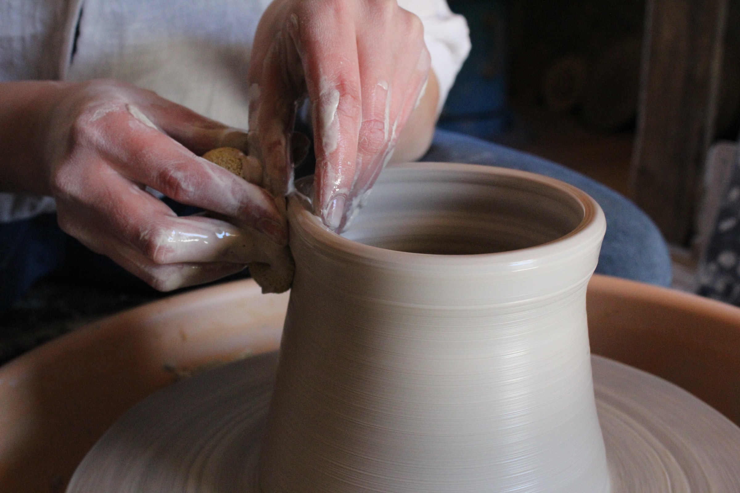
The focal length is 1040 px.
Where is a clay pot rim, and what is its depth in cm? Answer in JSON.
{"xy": [410, 259], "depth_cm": 47.8}
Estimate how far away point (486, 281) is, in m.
0.476
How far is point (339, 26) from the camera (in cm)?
56.1
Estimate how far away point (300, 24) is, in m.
0.564
